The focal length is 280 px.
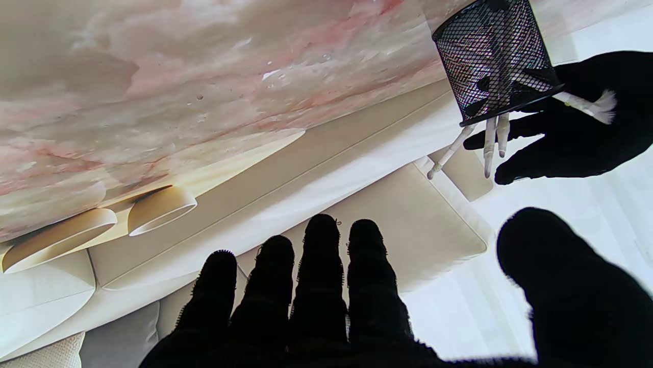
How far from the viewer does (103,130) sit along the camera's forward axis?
212mm

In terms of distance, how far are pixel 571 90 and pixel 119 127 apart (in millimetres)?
394

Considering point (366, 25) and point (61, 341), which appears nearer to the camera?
point (366, 25)

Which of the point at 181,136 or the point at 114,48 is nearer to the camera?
the point at 114,48

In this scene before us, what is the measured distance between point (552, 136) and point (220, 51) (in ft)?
1.06

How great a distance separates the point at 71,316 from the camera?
18.74 inches

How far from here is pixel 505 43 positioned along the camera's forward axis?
0.25 metres

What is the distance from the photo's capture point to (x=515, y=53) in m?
0.25

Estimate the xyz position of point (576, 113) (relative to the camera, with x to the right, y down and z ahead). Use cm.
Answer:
(25.2, -6.7, 26.7)

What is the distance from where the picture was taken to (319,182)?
20.90 inches

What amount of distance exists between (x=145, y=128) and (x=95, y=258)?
404 mm

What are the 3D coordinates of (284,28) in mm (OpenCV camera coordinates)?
(-20, -94, 170)

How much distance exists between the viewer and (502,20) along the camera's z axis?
247 mm

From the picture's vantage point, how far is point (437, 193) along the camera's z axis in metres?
0.55

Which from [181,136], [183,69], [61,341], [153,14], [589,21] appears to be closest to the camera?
[153,14]

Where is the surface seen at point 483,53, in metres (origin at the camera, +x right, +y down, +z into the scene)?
(0.157, -0.122, 0.261)

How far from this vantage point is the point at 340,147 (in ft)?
1.81

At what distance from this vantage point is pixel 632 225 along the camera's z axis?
55.8 cm

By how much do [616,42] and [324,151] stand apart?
711mm

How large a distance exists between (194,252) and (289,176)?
0.724ft

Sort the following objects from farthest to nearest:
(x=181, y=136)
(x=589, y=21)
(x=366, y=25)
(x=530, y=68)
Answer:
(x=589, y=21), (x=181, y=136), (x=530, y=68), (x=366, y=25)

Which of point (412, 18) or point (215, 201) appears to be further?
point (215, 201)

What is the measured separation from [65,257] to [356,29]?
24.31 inches
